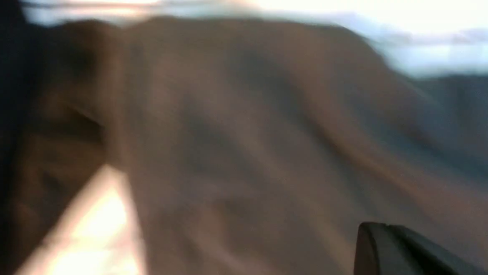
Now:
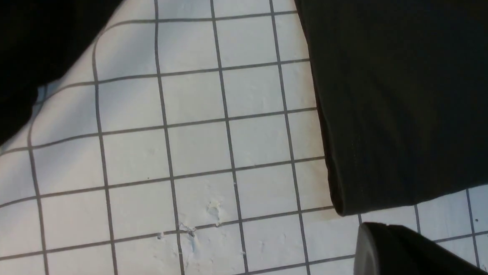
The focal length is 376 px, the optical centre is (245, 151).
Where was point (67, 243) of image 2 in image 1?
out of view
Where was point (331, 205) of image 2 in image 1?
out of view
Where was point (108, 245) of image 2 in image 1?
out of view
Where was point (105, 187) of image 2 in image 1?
out of view
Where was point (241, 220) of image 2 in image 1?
out of view
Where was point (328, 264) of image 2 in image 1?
out of view
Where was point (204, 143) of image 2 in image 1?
out of view
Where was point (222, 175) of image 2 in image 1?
out of view
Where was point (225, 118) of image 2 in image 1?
out of view
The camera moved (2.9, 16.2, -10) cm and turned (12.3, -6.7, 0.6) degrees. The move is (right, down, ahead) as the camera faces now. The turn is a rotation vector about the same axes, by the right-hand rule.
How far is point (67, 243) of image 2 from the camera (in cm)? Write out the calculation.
In image 1: out of view, so can't triangulate
Depth by eye: about 27.5 cm
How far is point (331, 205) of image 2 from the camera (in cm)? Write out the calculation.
In image 1: out of view, so can't triangulate
Depth by eye: about 30.0 cm
